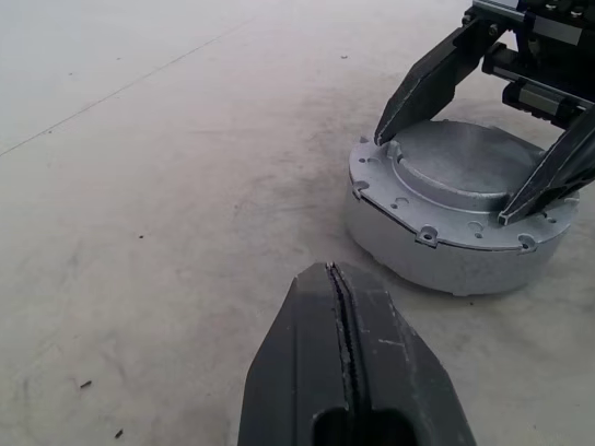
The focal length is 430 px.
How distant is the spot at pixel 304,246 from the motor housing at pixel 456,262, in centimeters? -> I'd say 6.3 cm.
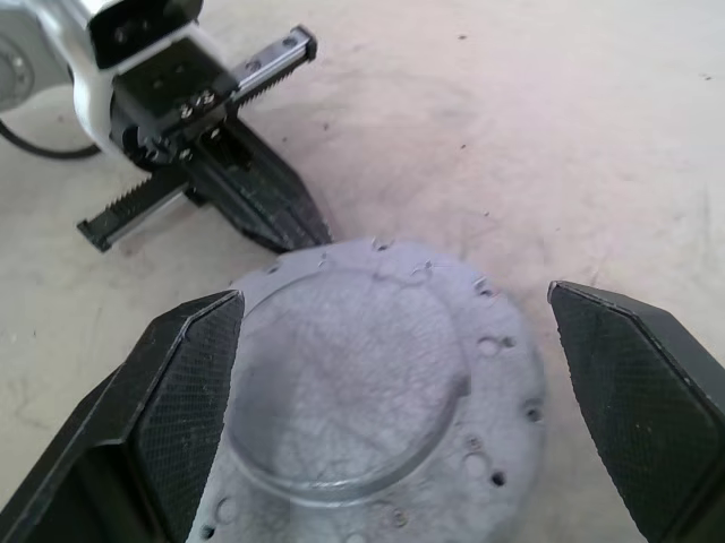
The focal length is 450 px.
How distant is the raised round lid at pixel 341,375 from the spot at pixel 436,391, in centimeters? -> I'd say 2.1 cm.
